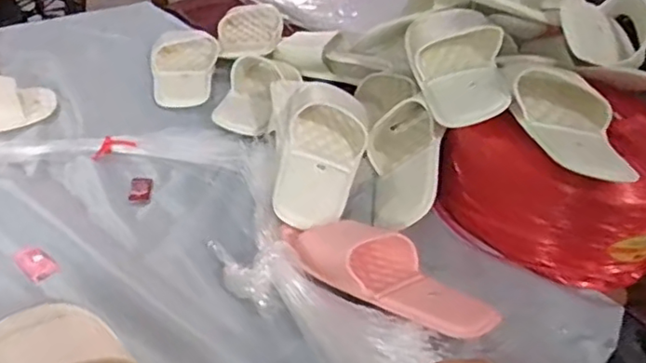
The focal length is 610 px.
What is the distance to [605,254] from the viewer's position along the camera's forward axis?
65.4cm

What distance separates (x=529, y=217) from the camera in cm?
66.7

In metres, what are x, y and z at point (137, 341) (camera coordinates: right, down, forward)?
(-0.161, 0.138, 0.530)

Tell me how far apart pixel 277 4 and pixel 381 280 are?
746mm

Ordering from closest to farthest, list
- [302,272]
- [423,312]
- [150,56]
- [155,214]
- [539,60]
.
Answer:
[423,312] < [302,272] < [155,214] < [539,60] < [150,56]

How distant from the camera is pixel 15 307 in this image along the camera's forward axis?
21.75 inches

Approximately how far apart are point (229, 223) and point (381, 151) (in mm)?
280

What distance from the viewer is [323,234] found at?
2.154ft

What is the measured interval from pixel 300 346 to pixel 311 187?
198 millimetres

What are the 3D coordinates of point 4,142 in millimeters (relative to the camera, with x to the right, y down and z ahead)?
(-392, -47, 752)

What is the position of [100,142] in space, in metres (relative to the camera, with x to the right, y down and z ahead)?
(-0.277, -0.048, 0.763)

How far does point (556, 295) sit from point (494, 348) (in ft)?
0.382

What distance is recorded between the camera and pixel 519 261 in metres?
0.701

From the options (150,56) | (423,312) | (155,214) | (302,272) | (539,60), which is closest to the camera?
(423,312)

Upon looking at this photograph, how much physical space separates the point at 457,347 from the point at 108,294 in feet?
1.060

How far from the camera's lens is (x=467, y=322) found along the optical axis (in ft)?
1.785

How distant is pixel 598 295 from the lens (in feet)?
2.188

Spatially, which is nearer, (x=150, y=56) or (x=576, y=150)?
(x=576, y=150)

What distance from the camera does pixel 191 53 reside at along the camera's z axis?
0.995m

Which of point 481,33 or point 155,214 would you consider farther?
point 481,33

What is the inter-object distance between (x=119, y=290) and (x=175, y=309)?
0.194 ft

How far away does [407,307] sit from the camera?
0.563 m

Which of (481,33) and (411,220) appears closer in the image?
(411,220)
